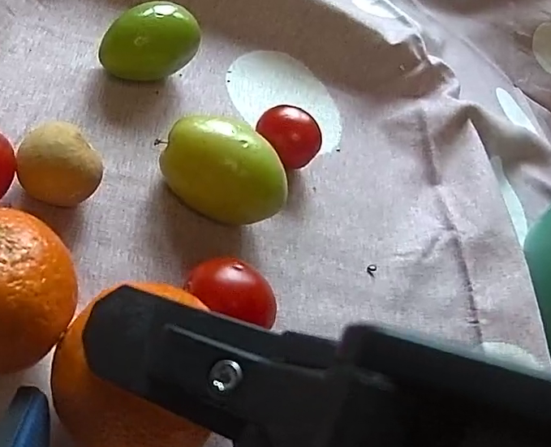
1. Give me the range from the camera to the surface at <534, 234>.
Approx. 11.4in.
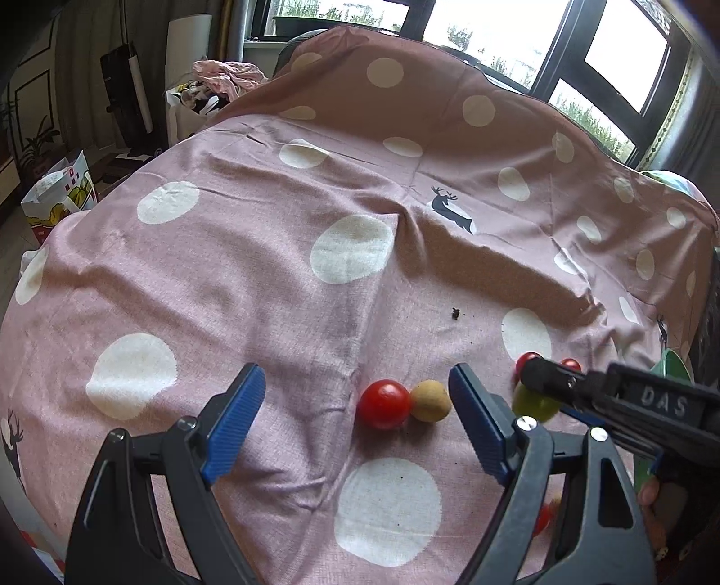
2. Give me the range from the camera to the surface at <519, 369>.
Approx. 7.4in.
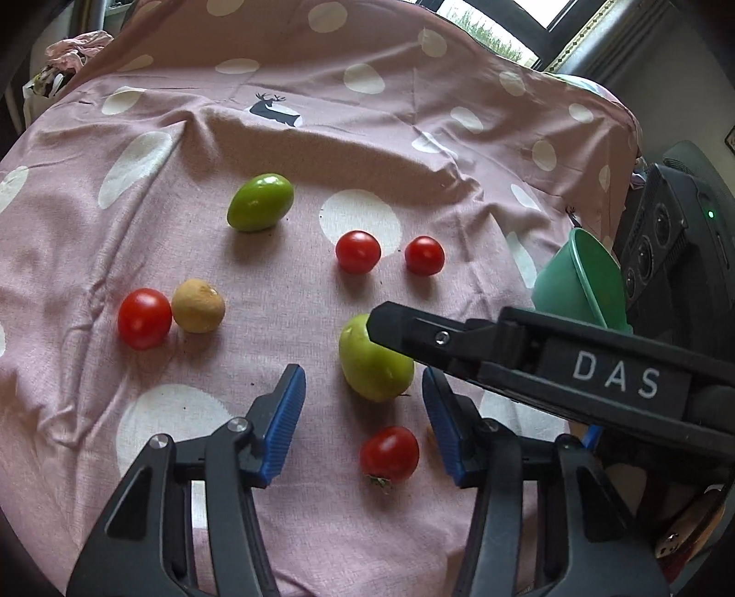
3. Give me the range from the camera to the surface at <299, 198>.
Approx. 7.8in.
